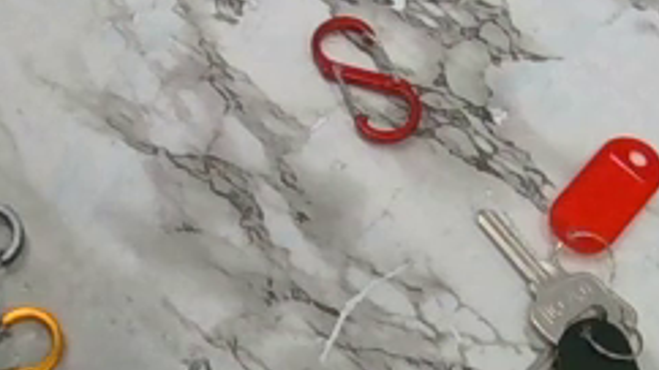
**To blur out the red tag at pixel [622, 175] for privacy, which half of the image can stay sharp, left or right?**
left

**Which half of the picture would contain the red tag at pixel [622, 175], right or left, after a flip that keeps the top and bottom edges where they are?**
left

